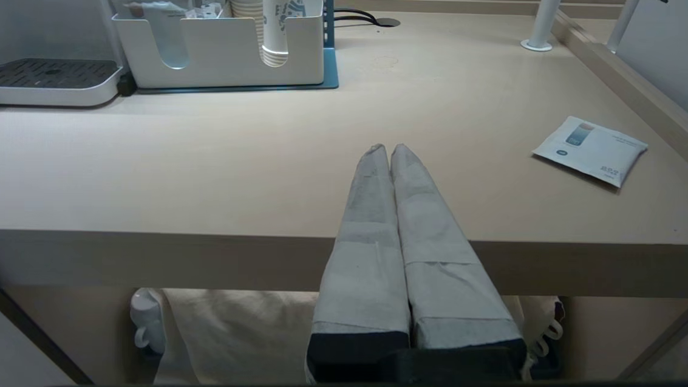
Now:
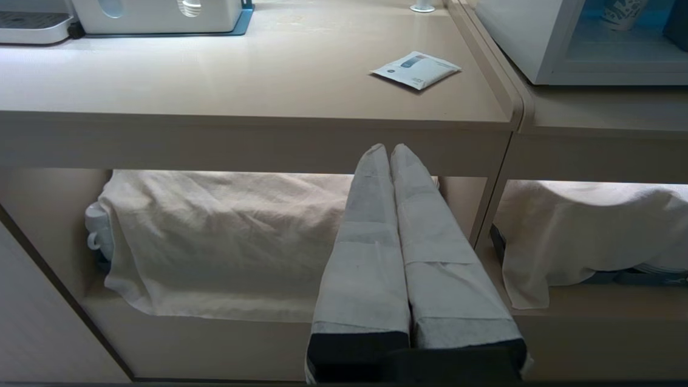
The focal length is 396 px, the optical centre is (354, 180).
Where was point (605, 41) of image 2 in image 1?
out of view
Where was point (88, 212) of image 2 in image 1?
[135, 302]
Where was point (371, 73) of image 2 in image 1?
[535, 155]
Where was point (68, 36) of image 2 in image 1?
[117, 93]
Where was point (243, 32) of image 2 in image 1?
[335, 84]
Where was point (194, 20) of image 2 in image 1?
[276, 71]
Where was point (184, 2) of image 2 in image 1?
[265, 47]
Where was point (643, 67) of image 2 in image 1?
out of view
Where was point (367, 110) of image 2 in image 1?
[564, 226]
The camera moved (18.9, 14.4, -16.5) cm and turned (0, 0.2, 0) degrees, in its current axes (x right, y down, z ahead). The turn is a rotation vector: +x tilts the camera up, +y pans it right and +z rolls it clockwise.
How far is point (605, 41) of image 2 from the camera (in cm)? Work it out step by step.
In image 1: out of view, so can't triangulate
Depth ≈ 63.9 cm
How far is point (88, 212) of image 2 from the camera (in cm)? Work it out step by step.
In image 1: (135, 302)
Lens distortion: small
With the camera's turn undone = (135, 302) rotated by (0, -0.2, 0) degrees = (133, 302)
Shift in y = 302 - 212 = 90 px
Pixels from centre = 302 - 180 = 122 px
Depth = (focal length · move down - pixels from centre · move ahead) / shift = (396 · 14.4 - 122 · (-16.5)) / 90 = (5702.4 - (-2013)) / 90 = 7715.4 / 90 = 85.7 cm
